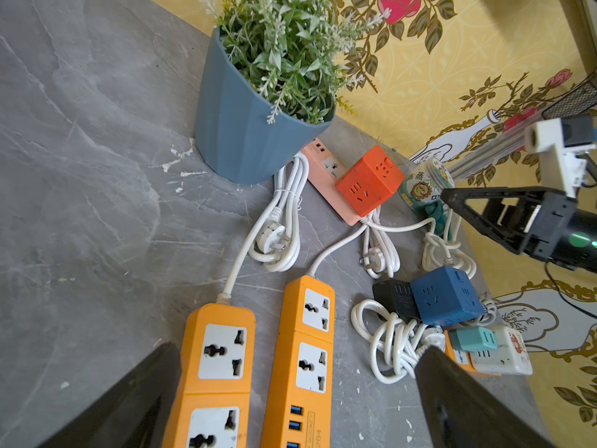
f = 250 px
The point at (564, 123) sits 23.9 cm from the camera.
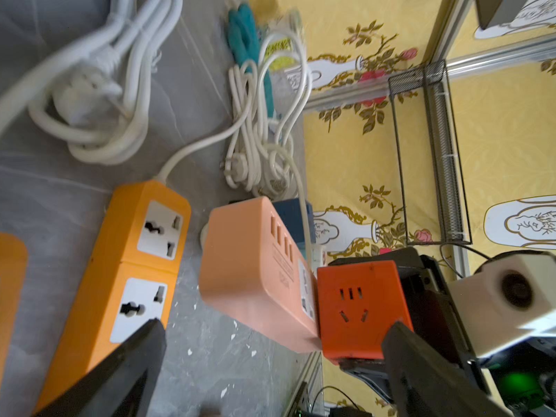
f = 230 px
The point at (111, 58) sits 14.2 cm from the camera.
